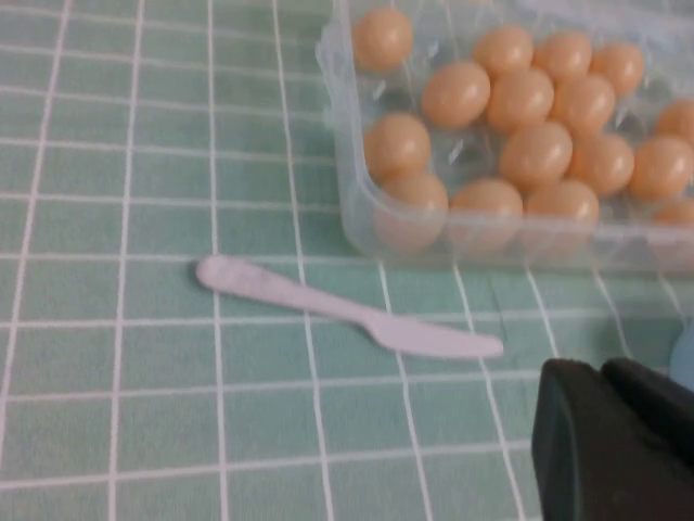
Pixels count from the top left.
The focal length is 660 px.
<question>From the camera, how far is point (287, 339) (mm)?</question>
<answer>approx. 346mm</answer>
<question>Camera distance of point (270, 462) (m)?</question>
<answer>approx. 0.308m</answer>
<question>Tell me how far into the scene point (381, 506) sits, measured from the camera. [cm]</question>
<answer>approx. 30.4cm</answer>
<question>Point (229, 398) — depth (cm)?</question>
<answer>approx. 32.2cm</answer>
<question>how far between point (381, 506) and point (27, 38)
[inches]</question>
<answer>approx. 14.3in</answer>
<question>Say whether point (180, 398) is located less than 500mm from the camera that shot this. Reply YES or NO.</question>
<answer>YES</answer>
